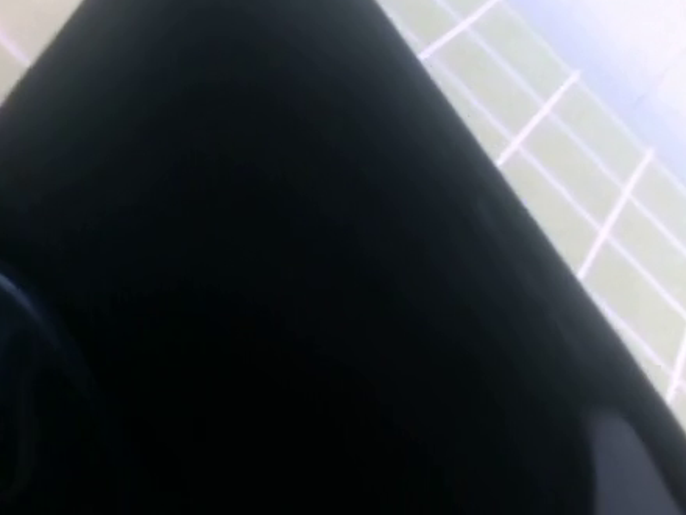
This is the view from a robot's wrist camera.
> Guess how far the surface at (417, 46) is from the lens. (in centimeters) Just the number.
38.7
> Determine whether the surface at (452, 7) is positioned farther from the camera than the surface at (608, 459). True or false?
true
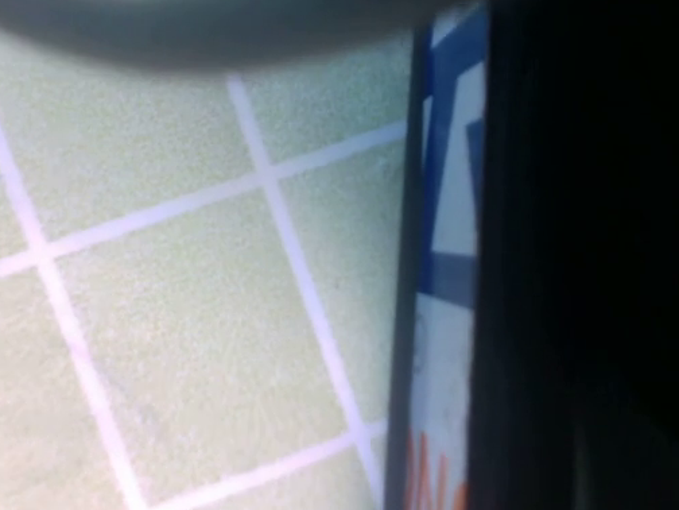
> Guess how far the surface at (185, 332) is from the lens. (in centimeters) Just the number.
13.9
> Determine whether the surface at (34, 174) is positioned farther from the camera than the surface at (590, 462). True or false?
true
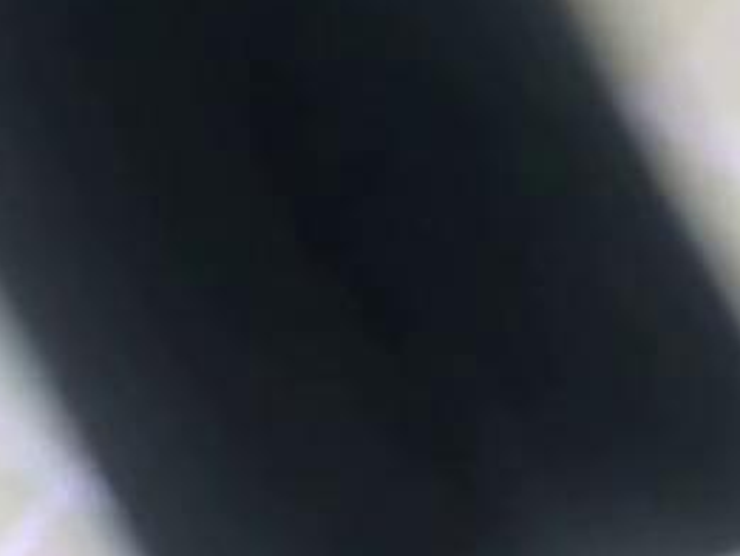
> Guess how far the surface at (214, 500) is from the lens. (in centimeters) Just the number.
32.6
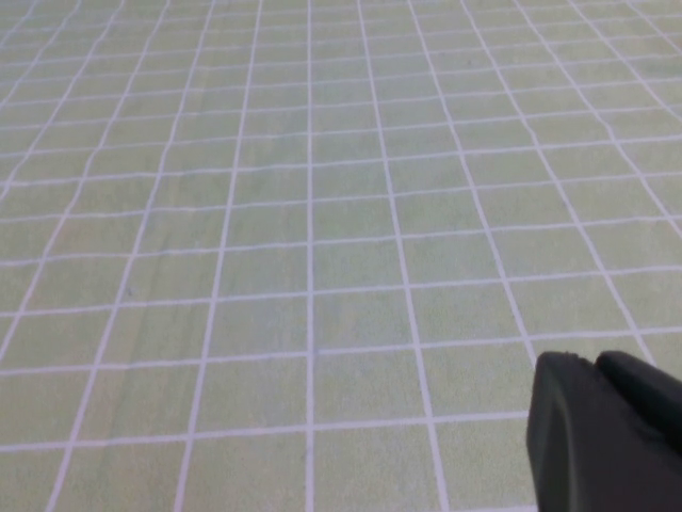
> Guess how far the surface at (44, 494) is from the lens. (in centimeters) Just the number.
25.3
